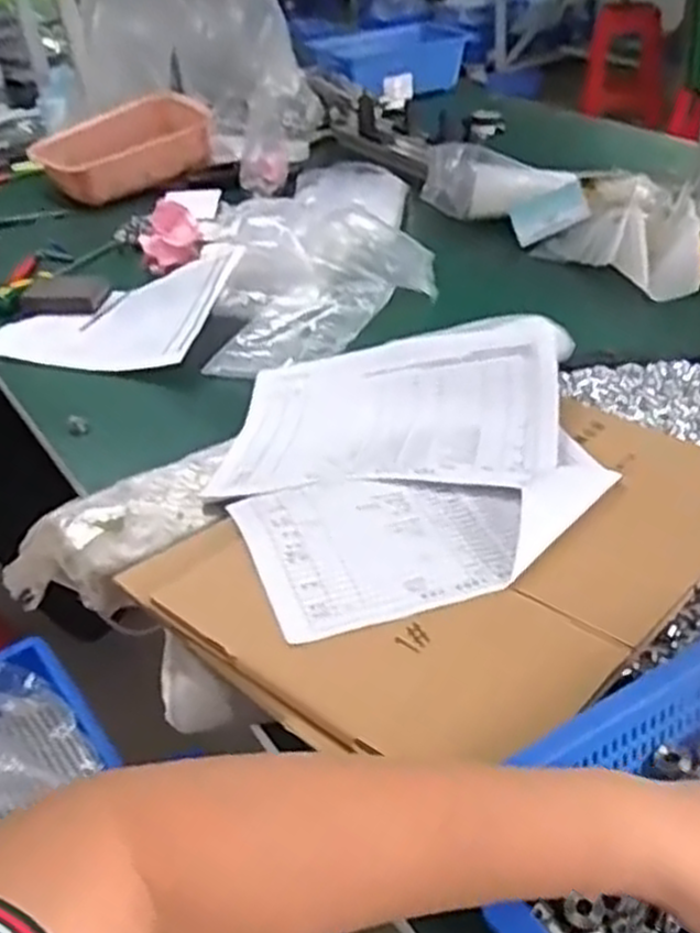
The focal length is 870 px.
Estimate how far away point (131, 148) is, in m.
1.424
